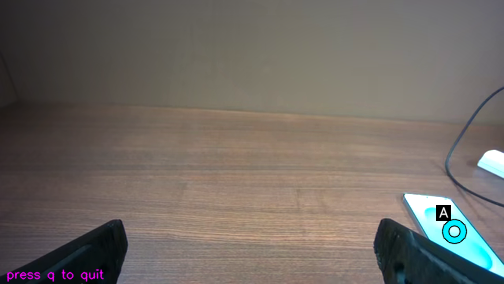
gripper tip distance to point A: 356 millimetres.
